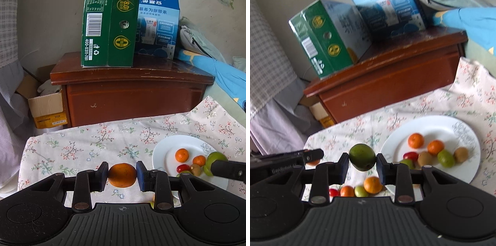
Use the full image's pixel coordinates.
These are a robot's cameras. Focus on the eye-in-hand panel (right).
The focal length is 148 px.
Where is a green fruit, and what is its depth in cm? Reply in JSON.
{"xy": [362, 156], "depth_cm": 13.9}
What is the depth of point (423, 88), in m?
0.39
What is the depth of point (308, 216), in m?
0.04
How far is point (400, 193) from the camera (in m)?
0.06
